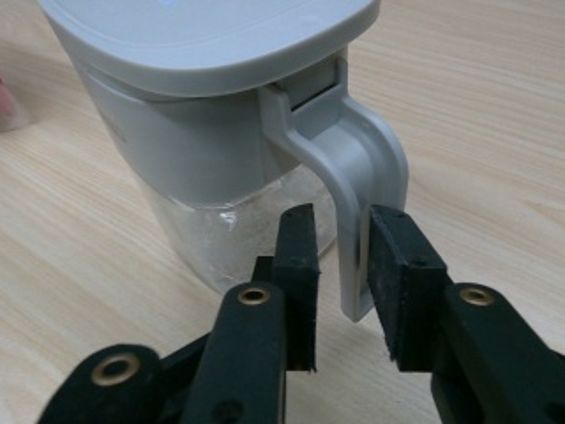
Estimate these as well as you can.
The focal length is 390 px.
> I need to know: is pixel (x=512, y=246) nearer the camera than pixel (x=290, y=269) is?
[1] No
[2] Yes
1
> I need to know: is pixel (x=467, y=341) nearer the camera than pixel (x=352, y=281) is?
[1] No
[2] Yes
2
> I need to know: is pixel (x=488, y=223) nearer the camera than pixel (x=449, y=336) is?
[1] Yes
[2] No
2
> Pixel (x=290, y=269) from pixel (x=46, y=373), distance?
[1] 5 in
[2] 11 in
1
